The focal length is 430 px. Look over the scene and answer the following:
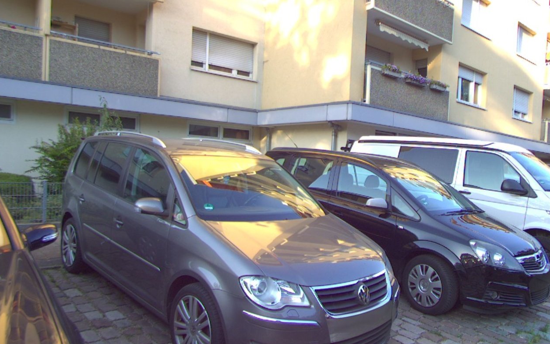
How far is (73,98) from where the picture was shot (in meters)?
10.9

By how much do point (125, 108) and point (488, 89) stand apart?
14.0 metres

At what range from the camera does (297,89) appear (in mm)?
13687

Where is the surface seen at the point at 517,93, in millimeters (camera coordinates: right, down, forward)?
(11147, -3446, 19832)

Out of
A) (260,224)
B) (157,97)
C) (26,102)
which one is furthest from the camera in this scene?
(157,97)

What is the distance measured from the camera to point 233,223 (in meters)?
3.20

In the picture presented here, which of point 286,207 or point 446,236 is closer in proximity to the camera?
point 286,207

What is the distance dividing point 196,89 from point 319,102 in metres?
4.01

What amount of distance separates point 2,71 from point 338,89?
27.5 ft

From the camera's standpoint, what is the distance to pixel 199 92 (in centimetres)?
1362

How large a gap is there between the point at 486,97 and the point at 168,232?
17.4 m

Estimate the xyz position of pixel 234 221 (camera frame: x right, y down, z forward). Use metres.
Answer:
(-0.30, 0.35, 3.25)

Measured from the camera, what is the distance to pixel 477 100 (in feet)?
58.7

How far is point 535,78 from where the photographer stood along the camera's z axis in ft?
67.8

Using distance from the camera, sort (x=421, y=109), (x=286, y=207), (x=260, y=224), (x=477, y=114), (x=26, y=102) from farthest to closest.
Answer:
(x=477, y=114), (x=421, y=109), (x=26, y=102), (x=286, y=207), (x=260, y=224)

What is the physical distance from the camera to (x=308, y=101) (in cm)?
1328

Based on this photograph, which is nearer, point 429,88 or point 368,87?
point 368,87

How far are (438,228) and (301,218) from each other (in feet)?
5.80

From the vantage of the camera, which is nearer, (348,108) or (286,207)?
(286,207)

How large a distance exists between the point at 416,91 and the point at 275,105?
453 centimetres

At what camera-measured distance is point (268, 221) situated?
3452 millimetres

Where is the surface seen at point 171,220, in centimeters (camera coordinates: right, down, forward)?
(-83, 37, 350)

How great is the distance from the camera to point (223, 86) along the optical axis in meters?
14.1
